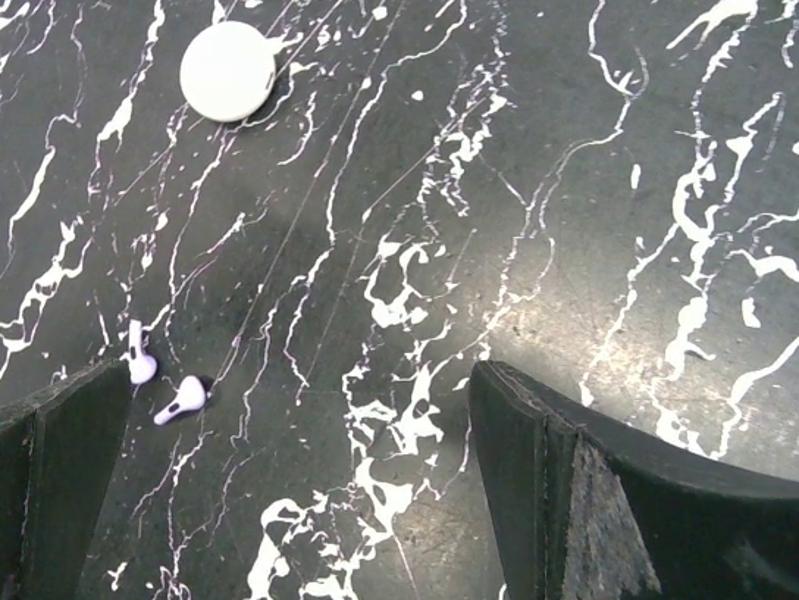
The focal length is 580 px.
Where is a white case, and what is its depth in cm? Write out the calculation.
Location: (228, 69)
Edge pixels: (205, 116), (250, 27)
Apparent size = sqrt((250 - 205)**2 + (116 - 27)**2) = 100 px
True size ~ 4.9 cm
Distance = focal length * true size / apparent size = 580 * 4.9 / 100 = 28.4 cm
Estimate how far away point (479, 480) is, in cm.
24.6
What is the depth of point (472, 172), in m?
0.261
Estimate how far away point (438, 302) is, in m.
0.259
